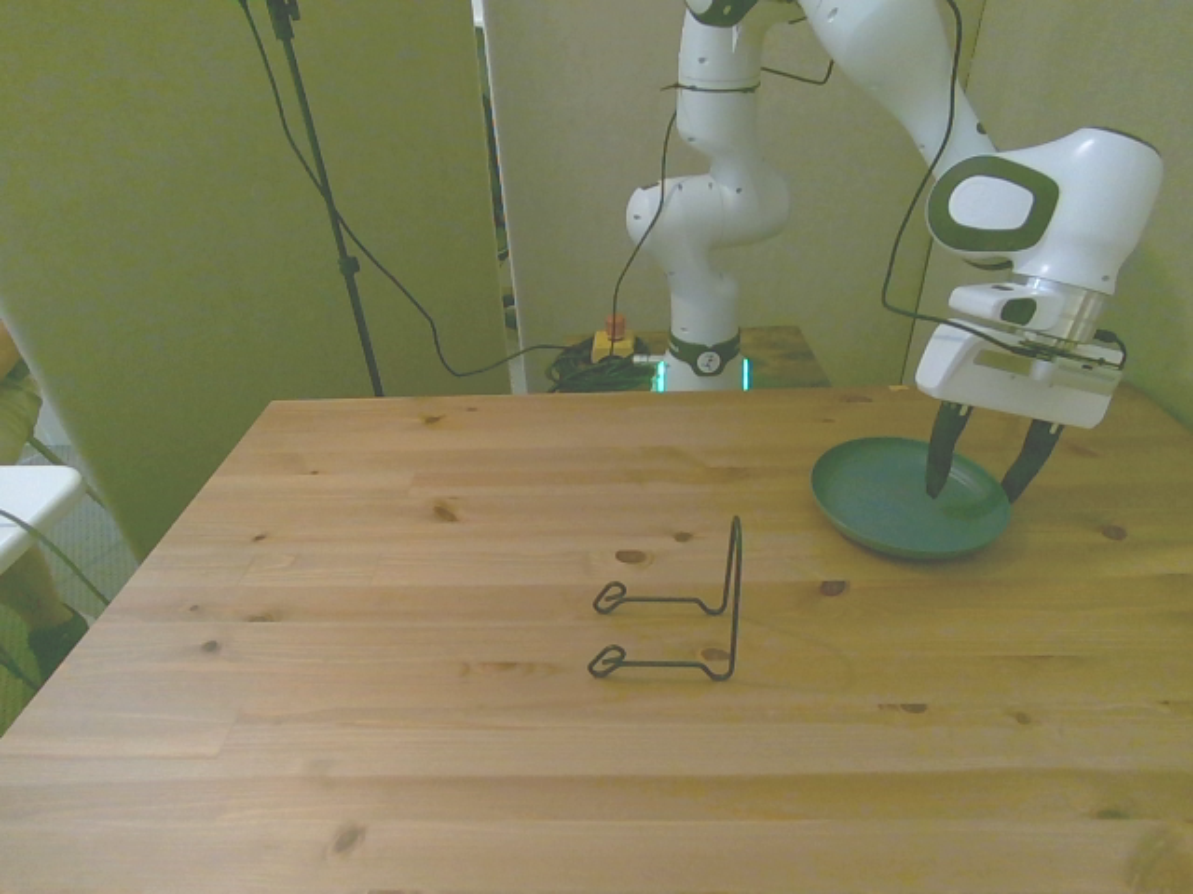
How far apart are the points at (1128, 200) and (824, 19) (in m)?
0.33
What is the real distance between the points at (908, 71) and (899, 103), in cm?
3.9
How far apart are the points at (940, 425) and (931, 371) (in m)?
0.07
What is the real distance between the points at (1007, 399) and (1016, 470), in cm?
9.3
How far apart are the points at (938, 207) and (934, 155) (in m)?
0.14
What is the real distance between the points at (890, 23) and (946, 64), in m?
0.09
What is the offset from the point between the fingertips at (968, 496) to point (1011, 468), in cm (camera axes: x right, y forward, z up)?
4.5, 0.3, 2.8
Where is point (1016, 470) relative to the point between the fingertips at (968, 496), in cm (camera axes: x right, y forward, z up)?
4.7, -0.5, 2.7
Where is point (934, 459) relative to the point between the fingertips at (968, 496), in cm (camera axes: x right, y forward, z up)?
-4.4, -2.1, 3.8
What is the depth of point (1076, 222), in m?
0.62
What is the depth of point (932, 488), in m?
0.72
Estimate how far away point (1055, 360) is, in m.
0.68
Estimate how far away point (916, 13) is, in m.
0.69
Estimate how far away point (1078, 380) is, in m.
0.69
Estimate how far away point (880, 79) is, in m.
0.74
